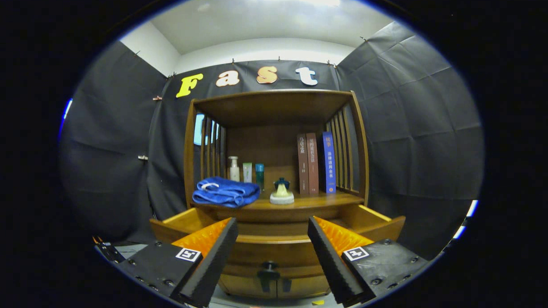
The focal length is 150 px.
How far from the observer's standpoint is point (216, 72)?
121.3 centimetres

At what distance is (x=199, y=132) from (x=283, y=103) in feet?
2.838

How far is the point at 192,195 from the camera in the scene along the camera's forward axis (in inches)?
14.83

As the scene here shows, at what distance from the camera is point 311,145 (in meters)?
0.561

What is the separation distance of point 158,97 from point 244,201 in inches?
62.60

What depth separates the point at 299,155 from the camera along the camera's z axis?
0.563 meters

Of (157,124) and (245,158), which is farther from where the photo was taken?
(157,124)

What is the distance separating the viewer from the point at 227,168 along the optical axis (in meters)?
0.716

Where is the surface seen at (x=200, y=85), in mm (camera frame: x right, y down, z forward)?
(-721, -788, 1170)

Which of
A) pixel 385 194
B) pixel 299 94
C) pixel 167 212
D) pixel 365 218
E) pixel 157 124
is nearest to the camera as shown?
pixel 365 218

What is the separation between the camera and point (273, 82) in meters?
1.182

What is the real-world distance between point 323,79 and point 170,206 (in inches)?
78.53

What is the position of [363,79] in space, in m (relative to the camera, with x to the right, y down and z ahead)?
(0.747, -0.735, 0.904)

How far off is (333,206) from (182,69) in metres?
2.117

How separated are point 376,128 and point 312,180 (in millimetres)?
705

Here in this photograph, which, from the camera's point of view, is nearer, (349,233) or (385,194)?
(349,233)

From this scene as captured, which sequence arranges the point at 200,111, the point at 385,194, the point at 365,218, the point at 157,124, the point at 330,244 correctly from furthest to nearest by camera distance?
the point at 157,124, the point at 385,194, the point at 200,111, the point at 365,218, the point at 330,244

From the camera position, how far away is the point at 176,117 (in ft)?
3.608

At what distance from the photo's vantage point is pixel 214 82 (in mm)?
1179

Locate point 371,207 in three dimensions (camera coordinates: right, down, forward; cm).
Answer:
(69.1, 42.6, 80.5)

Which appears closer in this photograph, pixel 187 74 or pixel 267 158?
pixel 267 158

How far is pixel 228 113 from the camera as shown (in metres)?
0.556

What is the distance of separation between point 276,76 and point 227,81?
466 millimetres
